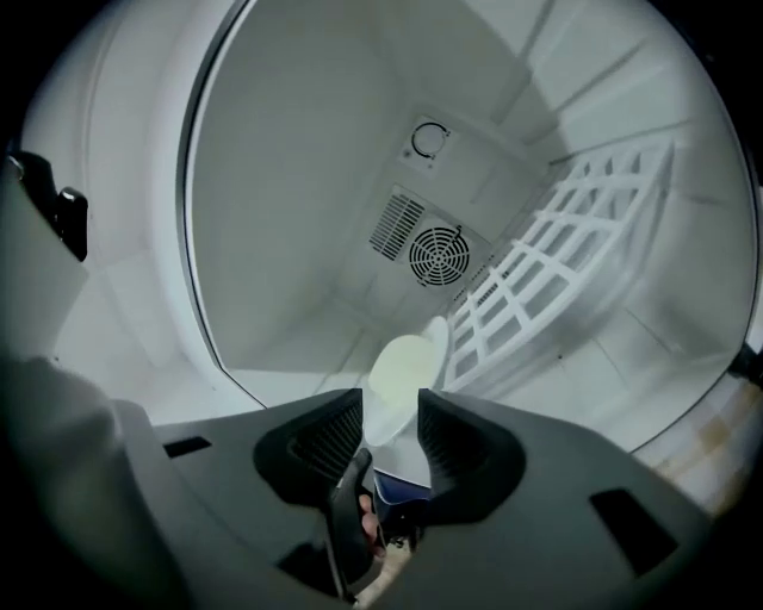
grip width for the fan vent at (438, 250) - 8 cm.
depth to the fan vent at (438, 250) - 22 cm.
